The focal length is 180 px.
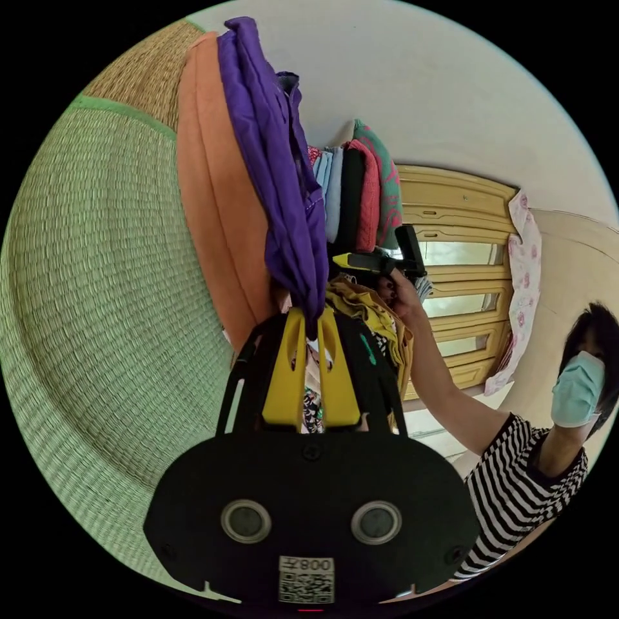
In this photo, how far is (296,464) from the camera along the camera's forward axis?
0.043 metres

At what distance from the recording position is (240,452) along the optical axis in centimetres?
4.5

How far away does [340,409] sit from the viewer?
6.4cm

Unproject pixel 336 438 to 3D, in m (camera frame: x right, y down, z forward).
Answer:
(0.008, 0.040, 0.049)

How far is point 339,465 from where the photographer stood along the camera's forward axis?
4.2 centimetres

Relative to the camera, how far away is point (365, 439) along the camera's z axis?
49mm

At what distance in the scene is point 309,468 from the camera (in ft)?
0.137

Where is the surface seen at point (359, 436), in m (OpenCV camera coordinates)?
(0.016, 0.040, 0.049)

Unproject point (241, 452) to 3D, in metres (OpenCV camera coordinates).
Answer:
(-0.022, 0.044, 0.045)

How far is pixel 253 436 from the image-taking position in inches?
1.95

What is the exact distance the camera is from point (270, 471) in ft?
0.133

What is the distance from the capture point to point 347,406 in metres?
0.065
